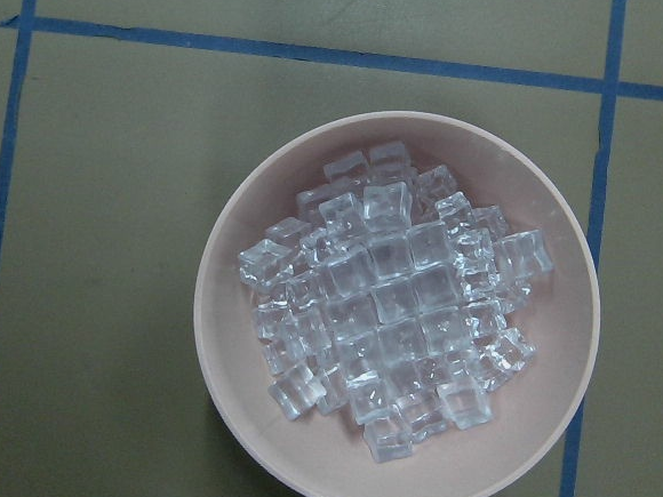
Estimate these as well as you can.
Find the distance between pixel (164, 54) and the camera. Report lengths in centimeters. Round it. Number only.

36

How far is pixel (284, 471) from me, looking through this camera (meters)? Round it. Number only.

0.27

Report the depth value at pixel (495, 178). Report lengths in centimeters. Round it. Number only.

29

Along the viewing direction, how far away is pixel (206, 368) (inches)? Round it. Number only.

10

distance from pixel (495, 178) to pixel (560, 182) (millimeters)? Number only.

93

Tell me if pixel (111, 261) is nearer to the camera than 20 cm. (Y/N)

N

